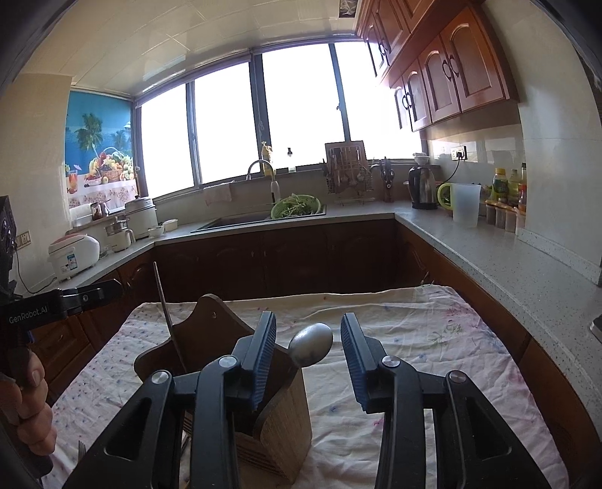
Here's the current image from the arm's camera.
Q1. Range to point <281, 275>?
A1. 124.8 centimetres

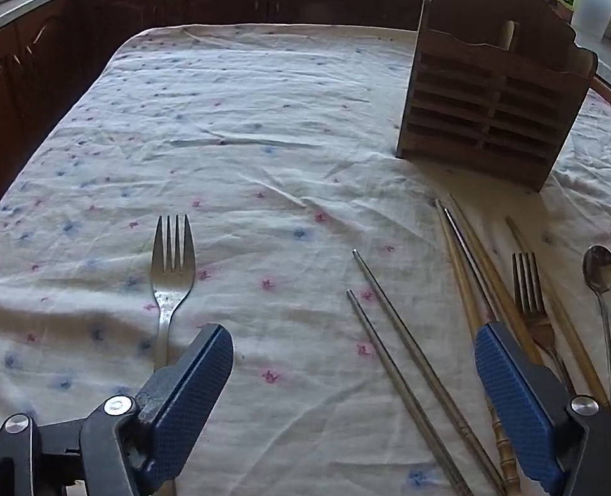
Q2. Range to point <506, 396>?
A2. 8.7 centimetres

